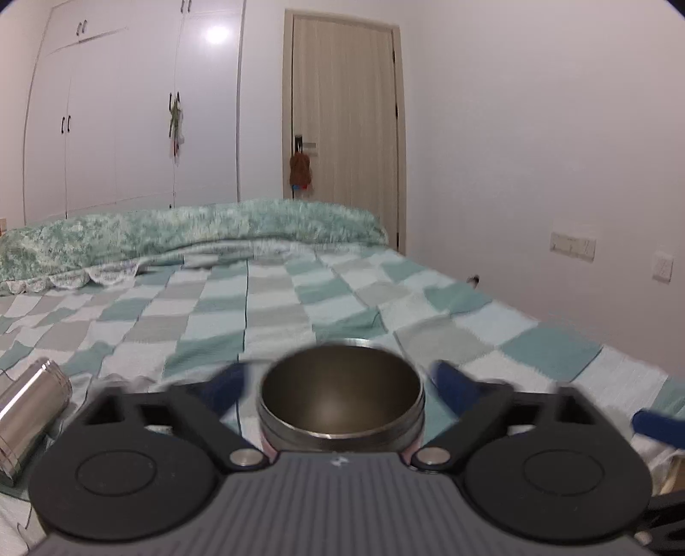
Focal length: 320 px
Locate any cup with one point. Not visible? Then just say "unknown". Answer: 341,402
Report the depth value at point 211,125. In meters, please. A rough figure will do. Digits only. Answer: 1.8
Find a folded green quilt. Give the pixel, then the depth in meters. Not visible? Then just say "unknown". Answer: 192,231, 0.9 metres
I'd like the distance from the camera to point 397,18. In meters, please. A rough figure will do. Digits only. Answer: 2.0
